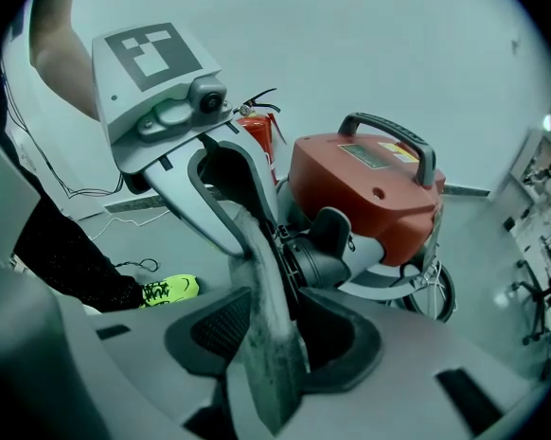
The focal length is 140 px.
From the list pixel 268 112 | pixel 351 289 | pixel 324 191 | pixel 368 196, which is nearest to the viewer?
pixel 368 196

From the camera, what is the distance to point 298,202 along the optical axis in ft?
0.58

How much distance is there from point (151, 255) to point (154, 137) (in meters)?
0.74

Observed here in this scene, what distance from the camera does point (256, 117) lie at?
0.38 meters

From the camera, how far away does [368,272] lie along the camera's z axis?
0.14 metres

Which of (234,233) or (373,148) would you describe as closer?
(234,233)

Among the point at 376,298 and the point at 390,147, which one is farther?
the point at 390,147

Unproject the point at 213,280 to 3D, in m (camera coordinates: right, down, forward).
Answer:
(-0.233, 0.230, 0.486)

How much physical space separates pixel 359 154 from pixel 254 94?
0.47 metres

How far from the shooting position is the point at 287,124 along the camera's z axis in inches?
18.89

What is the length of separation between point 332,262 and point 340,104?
579mm

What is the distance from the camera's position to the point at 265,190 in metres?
0.13

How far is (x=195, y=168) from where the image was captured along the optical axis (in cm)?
9.1

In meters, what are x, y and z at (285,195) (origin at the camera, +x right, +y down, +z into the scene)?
(0.016, -0.038, 0.219)

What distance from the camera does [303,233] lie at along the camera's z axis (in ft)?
0.46

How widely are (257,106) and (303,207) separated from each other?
0.40 metres

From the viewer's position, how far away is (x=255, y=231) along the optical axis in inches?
4.75

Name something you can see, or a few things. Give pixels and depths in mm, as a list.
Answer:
- black collar (326,242): 119 mm
